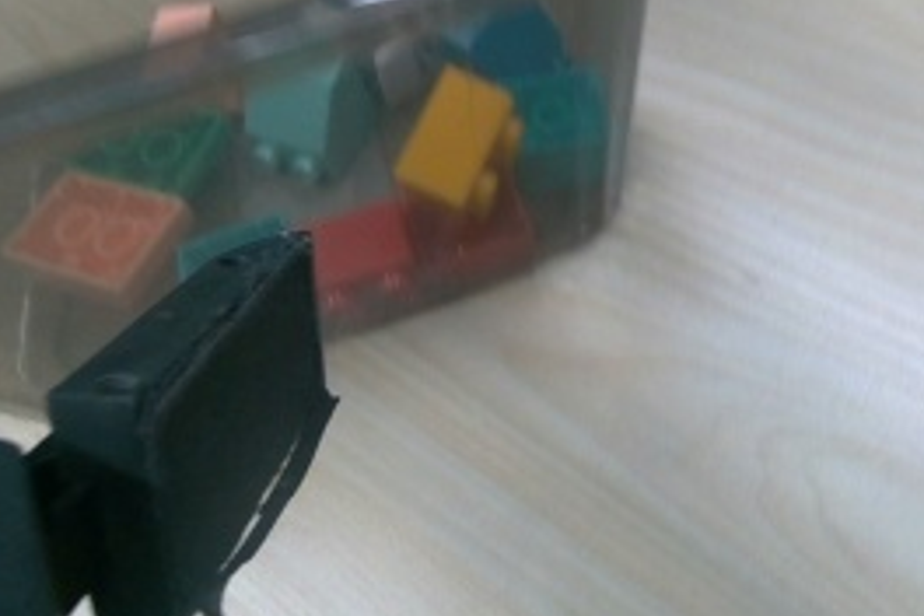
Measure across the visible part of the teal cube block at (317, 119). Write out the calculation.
Real size ≈ 2.4 cm
Opposite edges: (246, 119), (376, 119)
Size in the image = 376 - 246 = 130 px
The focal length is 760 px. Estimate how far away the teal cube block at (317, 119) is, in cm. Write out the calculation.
Distance from the camera = focal length · real size / size in the image = 760 · 2.4 / 130 = 14.0 cm
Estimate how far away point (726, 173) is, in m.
0.249
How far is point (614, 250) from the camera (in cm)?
23.8
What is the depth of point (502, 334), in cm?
22.6
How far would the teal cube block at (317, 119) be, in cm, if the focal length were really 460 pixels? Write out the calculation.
Distance from the camera = focal length · real size / size in the image = 460 · 2.4 / 130 = 8.5 cm
